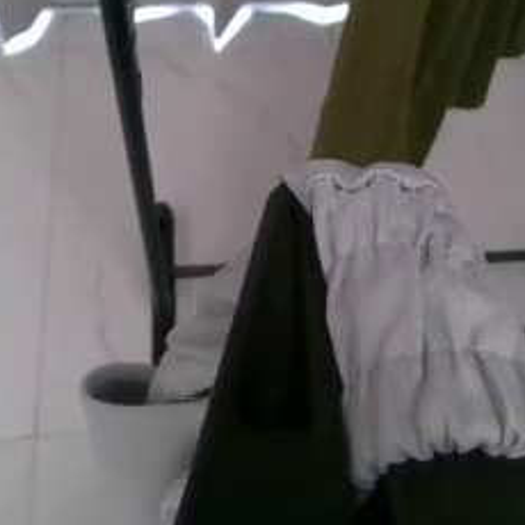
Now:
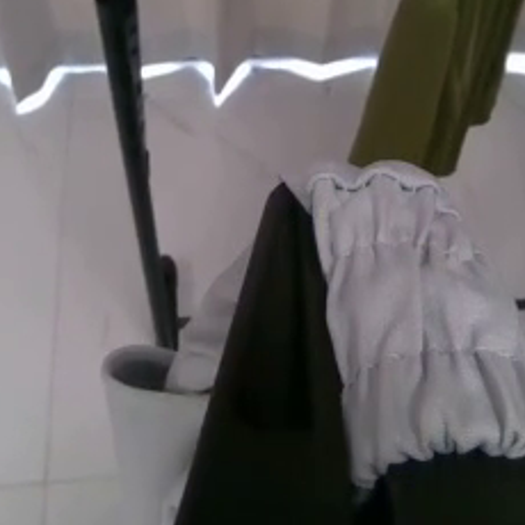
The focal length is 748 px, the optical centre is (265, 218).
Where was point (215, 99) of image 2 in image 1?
[215, 43]
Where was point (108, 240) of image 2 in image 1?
[102, 187]
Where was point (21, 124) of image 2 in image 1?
[10, 65]
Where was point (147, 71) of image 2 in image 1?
[143, 14]
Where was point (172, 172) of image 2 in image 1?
[169, 117]
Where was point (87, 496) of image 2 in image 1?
[79, 451]
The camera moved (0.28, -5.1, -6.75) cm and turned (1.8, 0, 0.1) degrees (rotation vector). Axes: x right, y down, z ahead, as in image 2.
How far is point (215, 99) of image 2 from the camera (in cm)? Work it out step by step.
In image 1: (215, 43)
Lens distortion: small
Corrected for the turn = (215, 43) rotated by (-1.8, 0, -0.1) degrees = (215, 68)
Parallax in y = 68 - 99 = -31 px
Pixels from centre = 68 - 218 = -150 px
Depth = (focal length * move down - pixels from centre * move ahead) / parallax = (748 * (-5.1) - (-150) * (-6.75)) / (-31) = (-3814.8 - 1012.5) / (-31) = -4827.3 / (-31) = 155.7 cm
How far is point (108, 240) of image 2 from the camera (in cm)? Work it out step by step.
In image 1: (102, 187)
Lens distortion: small
Corrected for the turn = (102, 187) rotated by (-1.8, 0, -0.1) degrees = (102, 211)
Parallax in y = 211 - 240 = -29 px
Pixels from centre = 211 - 218 = -7 px
Depth = (focal length * move down - pixels from centre * move ahead) / parallax = (748 * (-5.1) - (-7) * (-6.75)) / (-29) = (-3814.8 - 47.25) / (-29) = -3862.05 / (-29) = 133.2 cm
